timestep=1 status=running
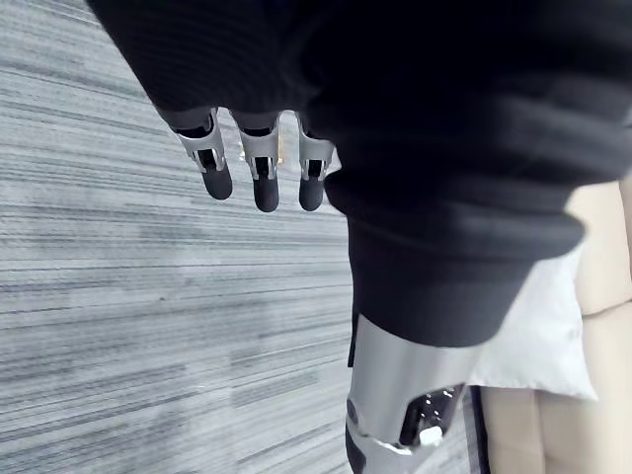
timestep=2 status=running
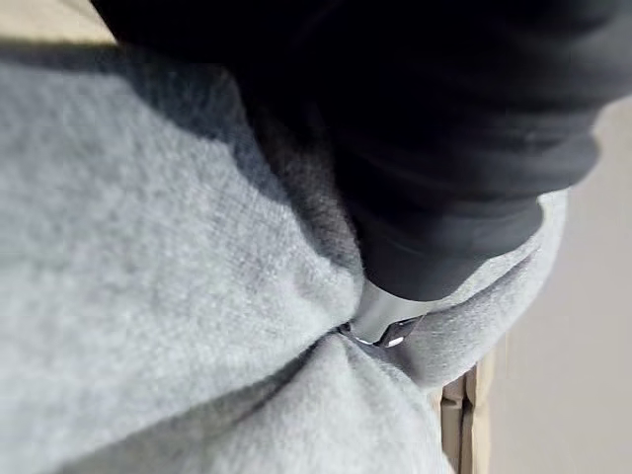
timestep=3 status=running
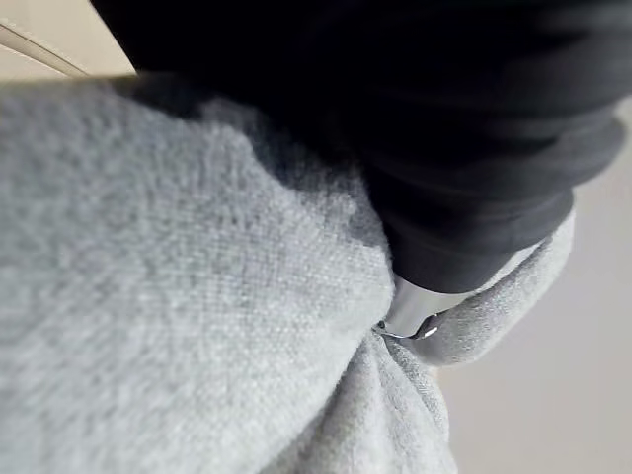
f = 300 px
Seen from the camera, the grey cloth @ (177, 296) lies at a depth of 4.7 cm.
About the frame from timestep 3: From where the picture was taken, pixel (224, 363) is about 5.1 cm away.
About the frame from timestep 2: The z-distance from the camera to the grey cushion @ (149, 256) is 5.2 cm.
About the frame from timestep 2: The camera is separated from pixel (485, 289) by 10.0 cm.
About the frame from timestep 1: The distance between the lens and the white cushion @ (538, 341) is 78.0 cm.
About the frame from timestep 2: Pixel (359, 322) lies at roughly 9.0 cm from the camera.
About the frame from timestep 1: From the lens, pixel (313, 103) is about 7.0 cm away.
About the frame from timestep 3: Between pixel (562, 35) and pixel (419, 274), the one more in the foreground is pixel (562, 35).
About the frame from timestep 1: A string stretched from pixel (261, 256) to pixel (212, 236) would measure 10.1 cm.
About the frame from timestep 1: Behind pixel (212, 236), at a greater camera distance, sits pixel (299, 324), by 8.2 cm.
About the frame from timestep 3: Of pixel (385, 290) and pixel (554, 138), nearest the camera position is pixel (554, 138).
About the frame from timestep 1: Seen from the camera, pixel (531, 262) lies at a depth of 6.2 cm.
